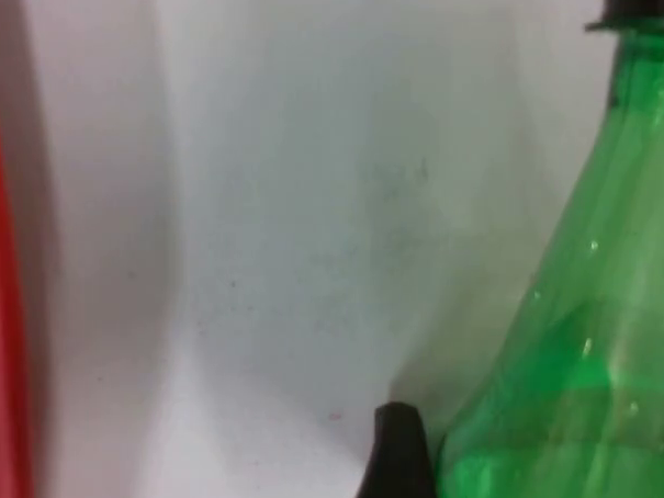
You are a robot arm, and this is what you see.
### The surface at (412, 55): more than 0.16m from the lens or not?
No

### The surface at (526, 228): more than 0.06m from the lens or not?
Yes

### The surface at (237, 438): more than 0.3m from the lens or not?
No

### The surface at (195, 274): more than 0.05m from the lens or not?
Yes

### The surface at (451, 159): more than 0.08m from the lens or not?
Yes

### The surface at (149, 35): more than 0.04m from the lens or not?
Yes

### What distance separates the surface at (160, 297) from the camera?
0.115m

### Measure the straight-line distance from the surface at (412, 55) to the surface at (237, 438).
0.074m

